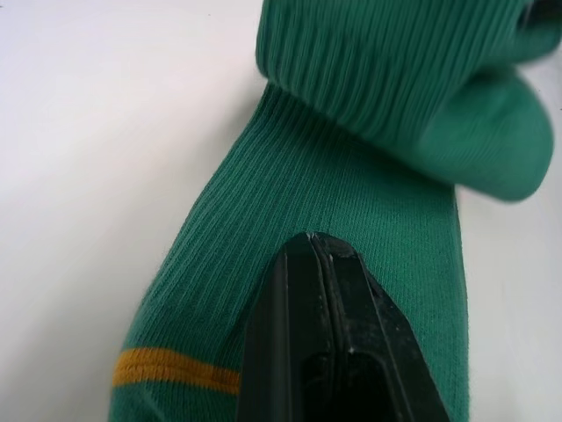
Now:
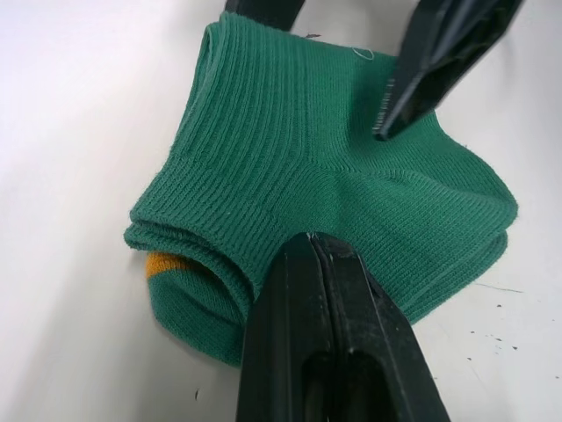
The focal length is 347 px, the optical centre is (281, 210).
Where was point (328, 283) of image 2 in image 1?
on the gripper
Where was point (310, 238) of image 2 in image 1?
on the gripper
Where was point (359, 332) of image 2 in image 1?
on the gripper
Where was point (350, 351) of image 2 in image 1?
on the gripper
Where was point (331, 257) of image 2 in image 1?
on the gripper
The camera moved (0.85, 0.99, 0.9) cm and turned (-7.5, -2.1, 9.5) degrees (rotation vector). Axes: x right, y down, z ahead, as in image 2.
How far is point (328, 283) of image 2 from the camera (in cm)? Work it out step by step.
Match in image 1: it moves with the camera, so can't triangulate
Depth by eye ≈ 6.6 cm
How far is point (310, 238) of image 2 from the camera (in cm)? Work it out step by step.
Match in image 1: it moves with the camera, so can't triangulate
Depth by eye ≈ 8.2 cm
